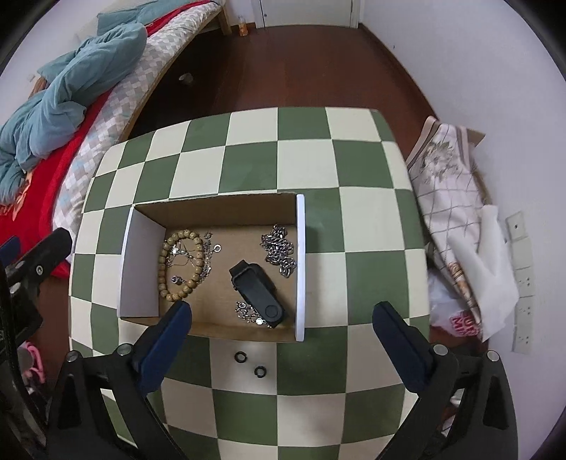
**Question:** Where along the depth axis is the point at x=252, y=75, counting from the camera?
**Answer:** 1.015 m

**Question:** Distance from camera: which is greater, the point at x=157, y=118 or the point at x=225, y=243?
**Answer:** the point at x=157, y=118

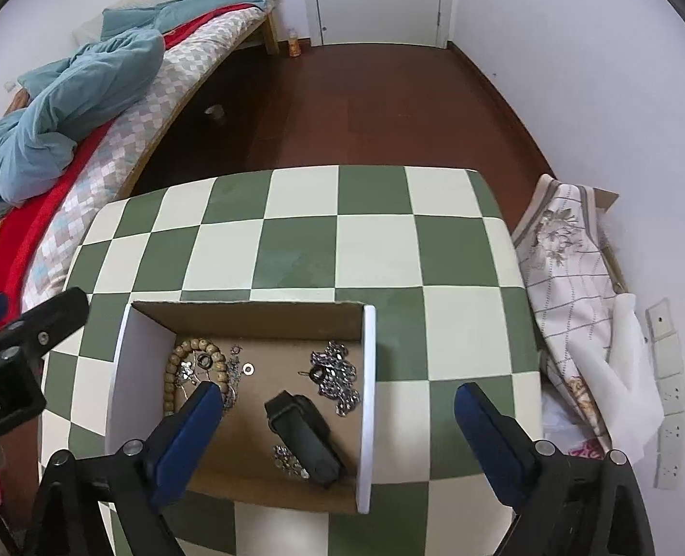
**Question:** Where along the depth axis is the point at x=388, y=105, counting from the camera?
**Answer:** 1.182 m

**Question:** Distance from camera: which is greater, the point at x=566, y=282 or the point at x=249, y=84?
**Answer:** the point at x=249, y=84

